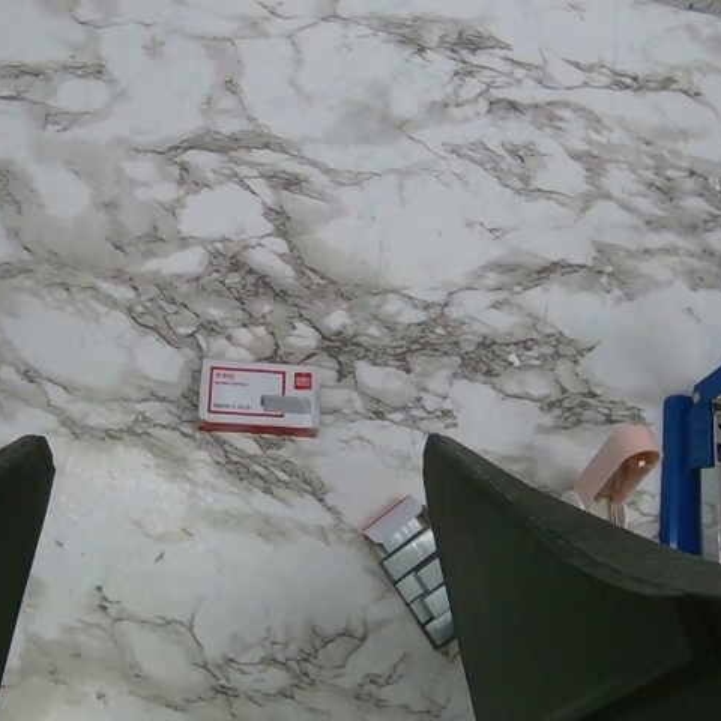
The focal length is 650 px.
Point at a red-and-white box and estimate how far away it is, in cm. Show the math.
Position in the image: (259, 397)
Edges: (199, 394), (318, 402)
Span in pixels = √((318 − 199)² + (402 − 394)²) = 119 px
Physical span ≈ 6.7 cm
Depth = focal length × physical span ÷ span in pixels = 650 × 6.7 ÷ 119 = 36.6 cm
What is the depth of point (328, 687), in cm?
34.6
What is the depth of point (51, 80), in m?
0.426
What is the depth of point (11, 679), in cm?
33.5
